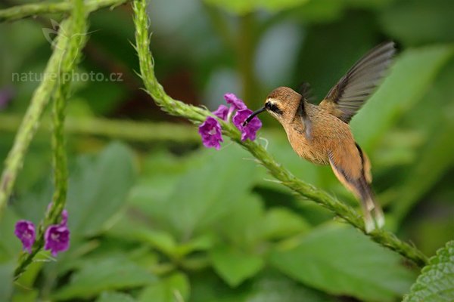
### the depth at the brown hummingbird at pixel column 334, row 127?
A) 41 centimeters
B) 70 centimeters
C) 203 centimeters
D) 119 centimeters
A

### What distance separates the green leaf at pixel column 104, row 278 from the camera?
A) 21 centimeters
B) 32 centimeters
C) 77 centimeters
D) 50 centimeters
D

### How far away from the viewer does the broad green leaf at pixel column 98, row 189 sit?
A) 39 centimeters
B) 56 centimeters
B

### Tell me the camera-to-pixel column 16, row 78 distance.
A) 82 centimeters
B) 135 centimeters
A

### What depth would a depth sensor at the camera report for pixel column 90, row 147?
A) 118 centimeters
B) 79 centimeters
B

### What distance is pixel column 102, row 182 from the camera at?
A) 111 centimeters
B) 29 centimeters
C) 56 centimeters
C

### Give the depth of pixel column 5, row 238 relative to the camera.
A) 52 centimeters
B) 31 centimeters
A

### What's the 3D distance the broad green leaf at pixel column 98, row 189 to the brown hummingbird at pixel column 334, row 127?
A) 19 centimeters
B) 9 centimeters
A

